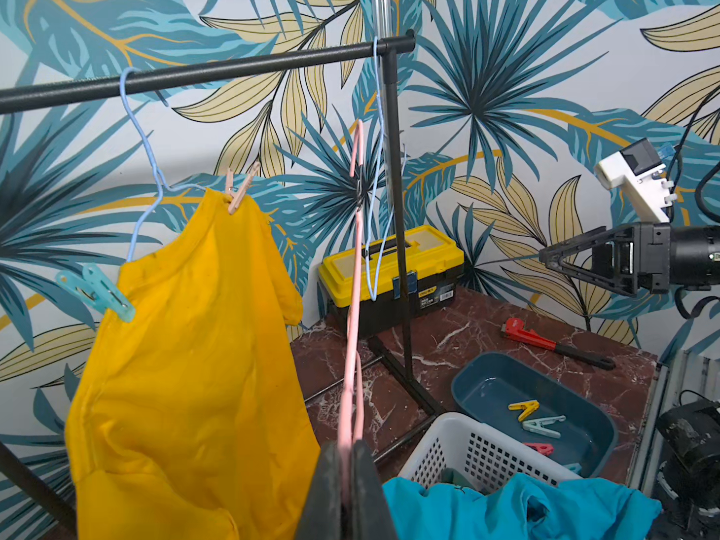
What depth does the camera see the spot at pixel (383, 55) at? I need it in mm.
That's 421 mm.
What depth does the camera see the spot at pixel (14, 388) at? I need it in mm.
That's 508 mm.
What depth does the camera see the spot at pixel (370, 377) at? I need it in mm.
That's 773 mm.
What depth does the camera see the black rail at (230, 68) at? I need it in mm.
That's 321 mm.
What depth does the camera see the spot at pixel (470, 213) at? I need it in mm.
That's 936 mm.
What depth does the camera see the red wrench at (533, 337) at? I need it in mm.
That's 801 mm.
